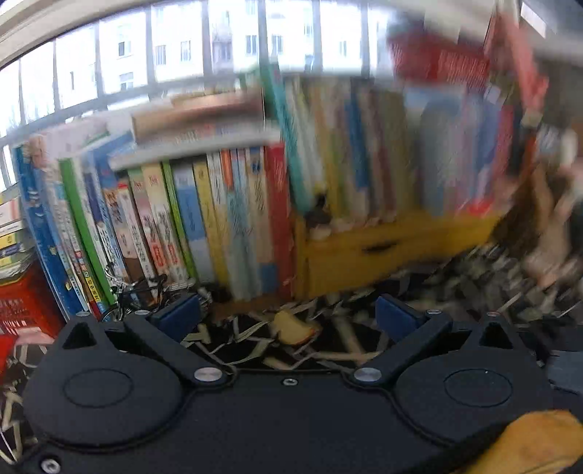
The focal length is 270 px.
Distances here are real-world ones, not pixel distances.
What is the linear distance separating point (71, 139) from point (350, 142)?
0.378 meters

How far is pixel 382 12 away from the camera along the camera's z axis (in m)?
0.437

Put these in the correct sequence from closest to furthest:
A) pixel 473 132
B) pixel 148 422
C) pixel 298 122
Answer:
pixel 148 422 < pixel 298 122 < pixel 473 132

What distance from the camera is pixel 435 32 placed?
32.9cm

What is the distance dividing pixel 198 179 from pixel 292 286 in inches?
7.69

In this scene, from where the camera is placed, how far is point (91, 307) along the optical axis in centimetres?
29.4

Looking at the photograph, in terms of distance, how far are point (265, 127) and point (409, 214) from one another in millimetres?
297

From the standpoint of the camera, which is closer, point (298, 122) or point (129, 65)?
point (298, 122)

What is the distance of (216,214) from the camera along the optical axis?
13.74 inches

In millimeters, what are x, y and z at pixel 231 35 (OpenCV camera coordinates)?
(-122, -403, 455)

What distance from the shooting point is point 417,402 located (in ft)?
0.149

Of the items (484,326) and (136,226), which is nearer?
(484,326)

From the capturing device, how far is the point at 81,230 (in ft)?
0.878

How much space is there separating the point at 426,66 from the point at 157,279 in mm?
547

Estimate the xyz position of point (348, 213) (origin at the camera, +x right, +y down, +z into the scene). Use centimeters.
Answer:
(9.2, -2.6, 42.8)

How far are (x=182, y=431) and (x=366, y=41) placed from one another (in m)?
0.720

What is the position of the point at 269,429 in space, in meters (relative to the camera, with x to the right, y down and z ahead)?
(-0.004, 0.039, 0.043)

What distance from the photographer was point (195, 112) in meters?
0.293

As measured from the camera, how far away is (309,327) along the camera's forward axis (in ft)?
1.118

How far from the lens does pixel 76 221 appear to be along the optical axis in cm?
26.0

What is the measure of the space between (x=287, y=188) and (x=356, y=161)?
142mm

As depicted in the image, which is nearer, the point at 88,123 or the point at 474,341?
the point at 474,341

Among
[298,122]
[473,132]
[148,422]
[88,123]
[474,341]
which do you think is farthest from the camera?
[473,132]
